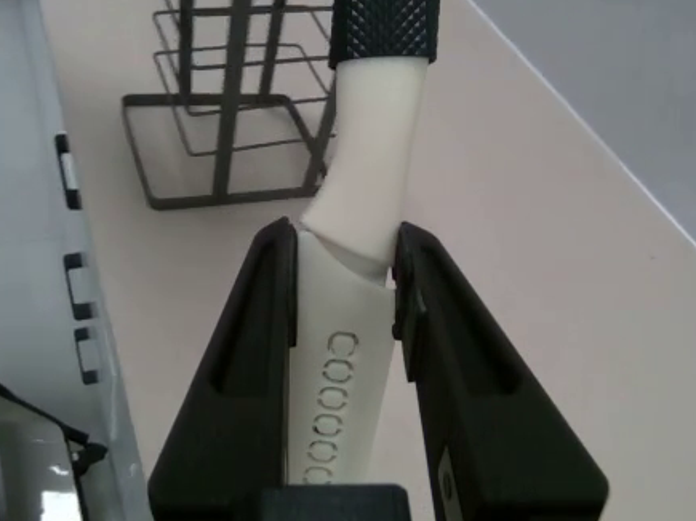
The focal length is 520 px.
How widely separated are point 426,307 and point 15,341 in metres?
1.172

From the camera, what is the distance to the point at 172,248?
1.169 ft

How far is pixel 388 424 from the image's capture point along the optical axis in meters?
0.333

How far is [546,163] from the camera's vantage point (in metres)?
0.521

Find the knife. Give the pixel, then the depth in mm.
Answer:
(373, 141), 104 mm

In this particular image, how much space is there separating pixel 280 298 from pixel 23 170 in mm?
1398

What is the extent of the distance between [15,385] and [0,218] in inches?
16.54

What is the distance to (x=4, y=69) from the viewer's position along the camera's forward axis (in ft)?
4.500

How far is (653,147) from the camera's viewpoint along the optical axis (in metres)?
0.607

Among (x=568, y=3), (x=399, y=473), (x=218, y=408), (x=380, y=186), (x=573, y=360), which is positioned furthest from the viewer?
(x=568, y=3)

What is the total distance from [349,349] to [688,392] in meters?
0.395

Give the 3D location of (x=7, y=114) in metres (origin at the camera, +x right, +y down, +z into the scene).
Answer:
(-0.899, -0.386, 1.300)

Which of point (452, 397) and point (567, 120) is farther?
point (567, 120)

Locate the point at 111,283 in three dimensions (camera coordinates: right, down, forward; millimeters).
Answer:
(-156, 15, 331)

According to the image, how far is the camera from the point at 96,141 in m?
0.389

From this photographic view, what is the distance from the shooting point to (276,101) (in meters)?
0.459

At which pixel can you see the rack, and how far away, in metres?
[232, 77], 0.303 metres

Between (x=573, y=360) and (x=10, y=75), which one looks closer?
(x=573, y=360)

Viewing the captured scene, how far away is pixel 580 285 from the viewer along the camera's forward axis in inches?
17.48
